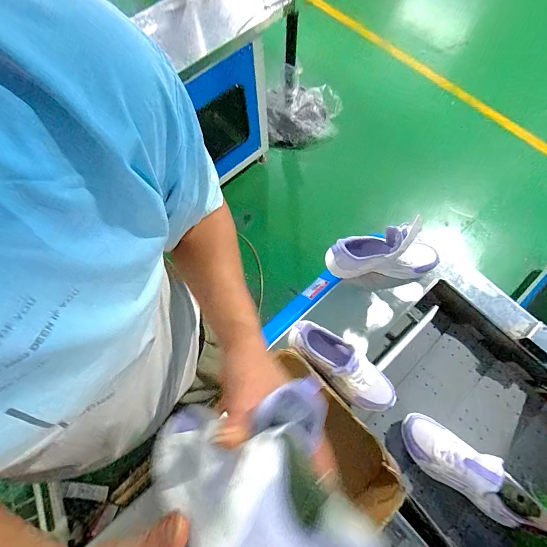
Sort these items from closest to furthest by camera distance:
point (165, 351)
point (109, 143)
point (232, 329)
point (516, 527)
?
point (109, 143) < point (232, 329) < point (165, 351) < point (516, 527)

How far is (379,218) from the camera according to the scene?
2.023 m

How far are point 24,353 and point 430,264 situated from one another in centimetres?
75.6

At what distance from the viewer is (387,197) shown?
2.072 metres

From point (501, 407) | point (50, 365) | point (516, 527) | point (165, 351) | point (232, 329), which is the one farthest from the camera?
point (501, 407)

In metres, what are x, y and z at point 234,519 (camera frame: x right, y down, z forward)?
(-0.027, 0.170, 0.225)

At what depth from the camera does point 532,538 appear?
1.973 ft

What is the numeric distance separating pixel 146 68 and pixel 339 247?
0.570m

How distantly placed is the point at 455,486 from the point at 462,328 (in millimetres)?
332

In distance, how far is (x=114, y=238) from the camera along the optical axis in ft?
0.693

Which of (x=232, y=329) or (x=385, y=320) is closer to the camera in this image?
(x=232, y=329)

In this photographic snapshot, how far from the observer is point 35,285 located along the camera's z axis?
178mm

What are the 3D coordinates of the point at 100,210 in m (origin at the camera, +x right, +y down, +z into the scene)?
(-0.105, -0.039, 0.190)

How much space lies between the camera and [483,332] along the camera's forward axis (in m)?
0.767

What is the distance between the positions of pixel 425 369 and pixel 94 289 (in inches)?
30.67

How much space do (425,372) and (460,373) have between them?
0.079m

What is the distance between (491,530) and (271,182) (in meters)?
1.817

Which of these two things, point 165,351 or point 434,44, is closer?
point 165,351

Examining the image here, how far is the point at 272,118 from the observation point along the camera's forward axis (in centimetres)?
178.2

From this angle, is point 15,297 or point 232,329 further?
point 232,329

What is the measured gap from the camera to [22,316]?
0.581ft

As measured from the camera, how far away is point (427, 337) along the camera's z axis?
31.61 inches

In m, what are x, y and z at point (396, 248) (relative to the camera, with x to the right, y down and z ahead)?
(0.261, -0.054, 0.677)
